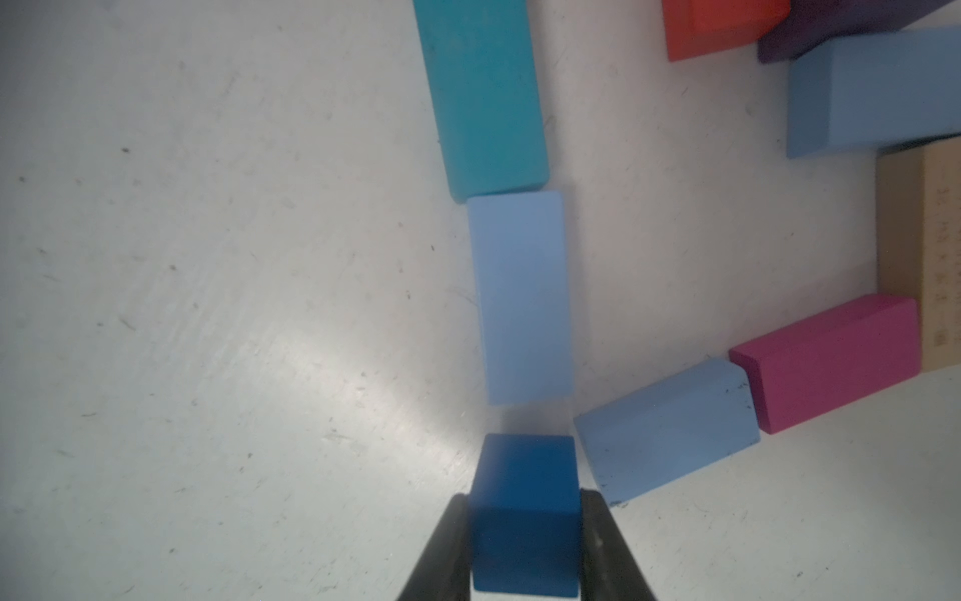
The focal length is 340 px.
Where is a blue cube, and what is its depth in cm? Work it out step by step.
Location: (526, 515)
Edge pixels: (470, 514), (581, 517)
Apparent size = √((581 - 470)² + (517 - 514)²) = 111 px
Real size ≈ 2.7 cm
Distance from the camera = focal length × real size / apparent size = 340 × 2.7 / 111 = 8.3 cm
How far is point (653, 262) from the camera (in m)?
0.117
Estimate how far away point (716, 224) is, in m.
0.117
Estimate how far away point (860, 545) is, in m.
0.151
